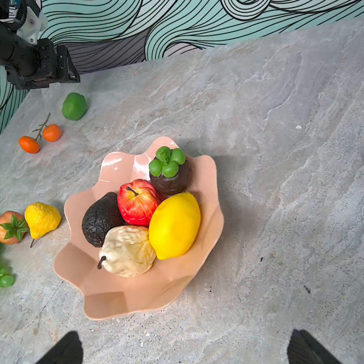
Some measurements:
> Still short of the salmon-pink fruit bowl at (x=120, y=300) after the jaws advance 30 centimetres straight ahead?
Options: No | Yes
No
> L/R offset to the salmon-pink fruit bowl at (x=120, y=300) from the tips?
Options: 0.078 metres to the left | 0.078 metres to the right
0.078 metres to the left
